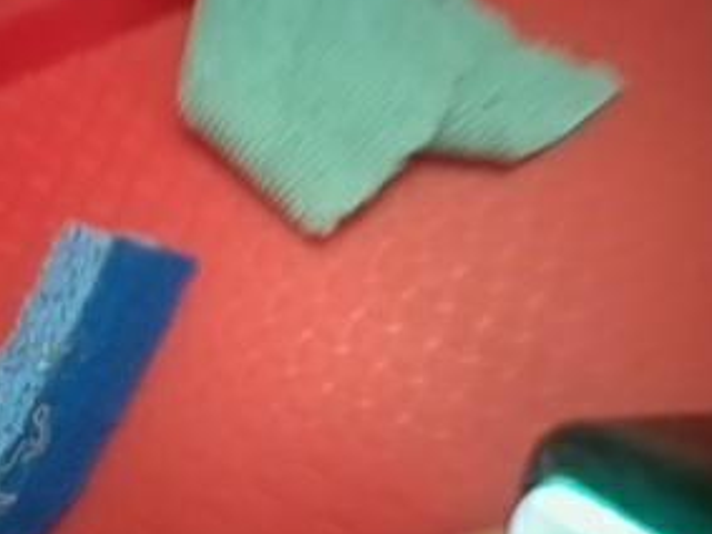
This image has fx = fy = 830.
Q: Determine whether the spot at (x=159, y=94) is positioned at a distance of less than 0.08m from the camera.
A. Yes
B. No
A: B. No
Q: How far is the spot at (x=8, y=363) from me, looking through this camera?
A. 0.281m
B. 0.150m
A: B. 0.150m
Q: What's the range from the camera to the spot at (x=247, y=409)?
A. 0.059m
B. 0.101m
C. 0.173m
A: C. 0.173m
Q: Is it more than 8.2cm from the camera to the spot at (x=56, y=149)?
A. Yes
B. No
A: A. Yes
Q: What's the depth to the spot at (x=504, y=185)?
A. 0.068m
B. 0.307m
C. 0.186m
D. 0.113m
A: C. 0.186m
